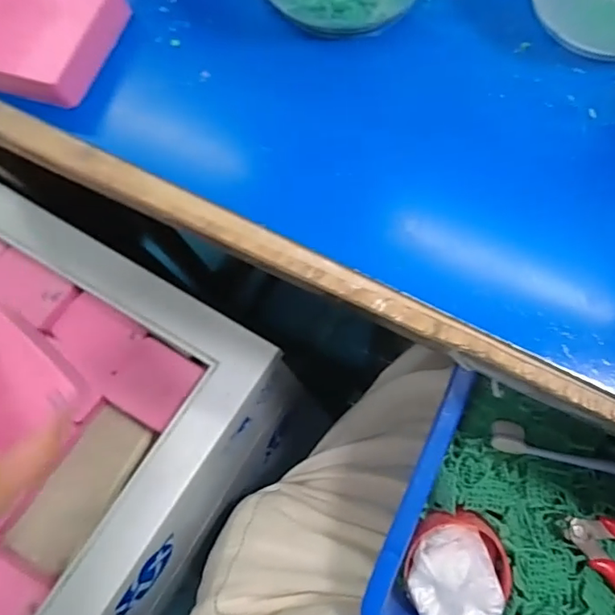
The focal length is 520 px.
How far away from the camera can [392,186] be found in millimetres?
367

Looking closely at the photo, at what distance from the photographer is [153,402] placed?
445 mm

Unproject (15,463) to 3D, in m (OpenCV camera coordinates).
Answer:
(-0.146, 0.080, 0.298)

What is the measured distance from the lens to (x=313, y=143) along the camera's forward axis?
36.3 centimetres

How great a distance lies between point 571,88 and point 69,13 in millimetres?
278

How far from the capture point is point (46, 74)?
11.66 inches

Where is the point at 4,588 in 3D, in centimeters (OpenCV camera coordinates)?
(-21.4, 20.5, 42.3)

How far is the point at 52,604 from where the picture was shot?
38.1 centimetres

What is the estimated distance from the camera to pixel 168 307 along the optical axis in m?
0.437

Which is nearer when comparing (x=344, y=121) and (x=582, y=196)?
(x=582, y=196)

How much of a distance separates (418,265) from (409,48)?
14.5 centimetres

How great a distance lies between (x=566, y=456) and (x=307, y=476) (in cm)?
22.6

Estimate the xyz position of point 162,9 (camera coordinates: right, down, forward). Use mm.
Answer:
(-82, -177, 329)

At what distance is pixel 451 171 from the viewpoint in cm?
34.6

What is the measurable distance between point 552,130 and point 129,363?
36.7cm

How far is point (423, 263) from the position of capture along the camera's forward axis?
0.378m

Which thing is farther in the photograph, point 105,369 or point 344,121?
point 105,369

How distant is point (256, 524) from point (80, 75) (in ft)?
1.104

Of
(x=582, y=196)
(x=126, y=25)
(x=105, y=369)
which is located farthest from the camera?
(x=105, y=369)

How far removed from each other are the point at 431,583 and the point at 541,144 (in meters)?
0.277

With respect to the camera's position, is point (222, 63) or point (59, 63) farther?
point (222, 63)

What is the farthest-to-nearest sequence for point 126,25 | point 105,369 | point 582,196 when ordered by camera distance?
point 105,369
point 126,25
point 582,196

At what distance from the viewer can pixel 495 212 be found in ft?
1.101
